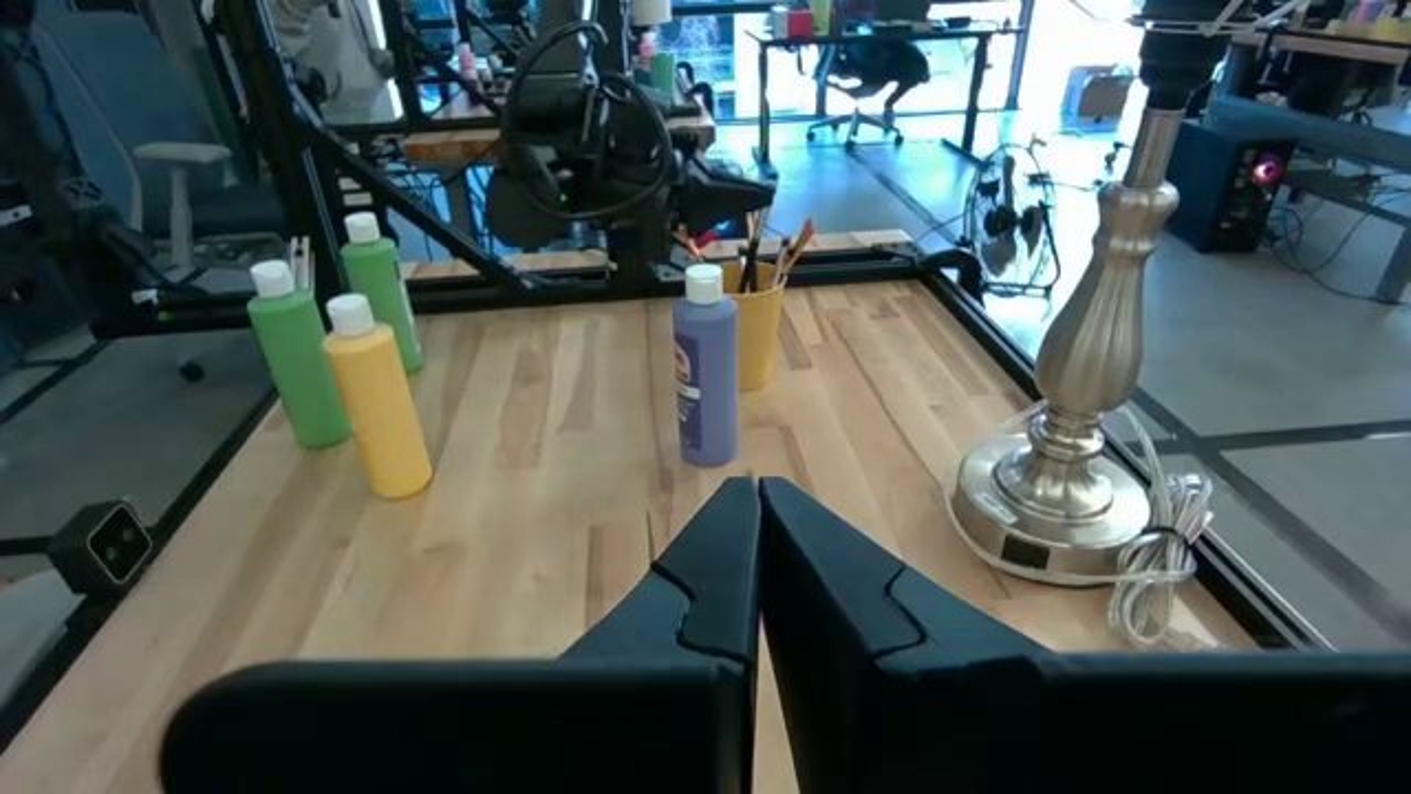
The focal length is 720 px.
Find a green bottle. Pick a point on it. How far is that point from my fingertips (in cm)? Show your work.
Where the fingertips would meet: pixel (770, 518), depth ~ 10.9 cm
Green bottle: pixel (287, 320), depth ~ 57.0 cm
Forward = object depth - fingertip depth = 57.0 - 10.9 = 46.1 cm
Right of the fingertips ~ -34.1 cm
Down from the fingertips ~ -7.8 cm
Straight-line distance = sqrt(forward**2 + right**2 + down**2) = sqrt(46.1**2 + (-34.1)**2 + (-7.8)**2) = 57.9 cm
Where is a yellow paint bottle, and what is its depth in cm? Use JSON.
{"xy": [360, 345], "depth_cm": 50.2}
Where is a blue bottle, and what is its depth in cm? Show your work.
Location: (702, 312)
Edge pixels: (677, 366), (735, 366)
Size in pixels = 735 - 677 = 58 px
Physical size ~ 4.4 cm
Depth = focal length * physical size / size in pixels = 720 * 4.4 / 58 = 54.6 cm
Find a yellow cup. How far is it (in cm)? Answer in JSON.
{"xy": [761, 305], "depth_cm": 64.1}
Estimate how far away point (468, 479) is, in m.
0.590
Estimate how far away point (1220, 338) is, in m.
2.458
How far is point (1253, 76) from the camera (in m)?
3.171
